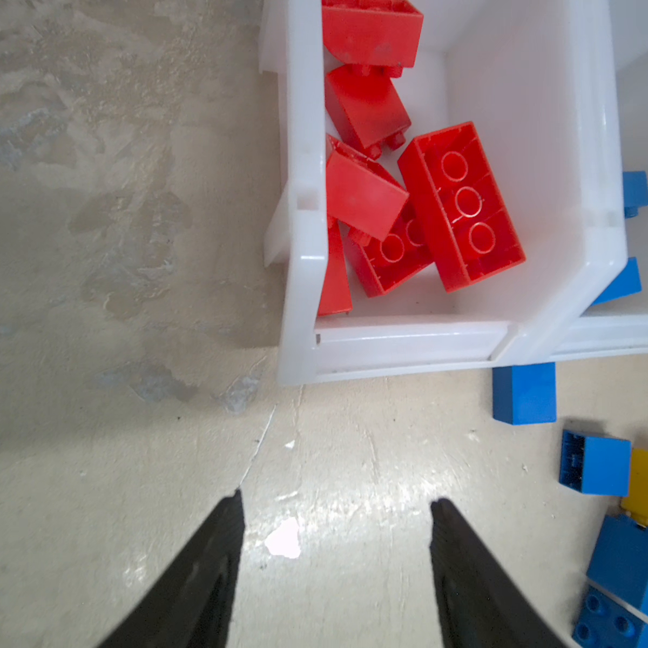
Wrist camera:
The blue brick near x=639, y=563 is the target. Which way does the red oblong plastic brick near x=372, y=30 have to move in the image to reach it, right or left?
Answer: Right
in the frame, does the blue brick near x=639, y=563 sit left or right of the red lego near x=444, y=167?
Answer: Right
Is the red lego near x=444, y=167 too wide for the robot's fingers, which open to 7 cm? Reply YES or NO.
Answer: NO
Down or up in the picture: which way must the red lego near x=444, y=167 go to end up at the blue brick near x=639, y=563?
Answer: Down
